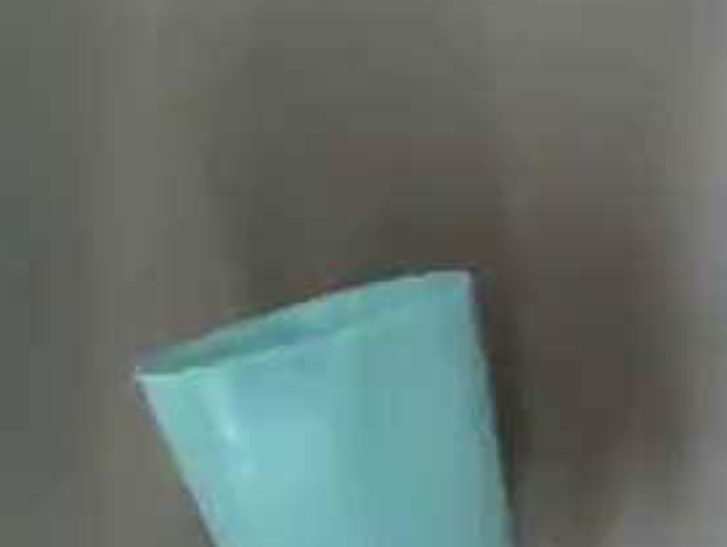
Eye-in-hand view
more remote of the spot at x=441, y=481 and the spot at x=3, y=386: The spot at x=3, y=386.
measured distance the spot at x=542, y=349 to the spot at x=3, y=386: 145 millimeters.
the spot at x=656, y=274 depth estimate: 247 millimeters.
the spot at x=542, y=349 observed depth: 254 millimeters.
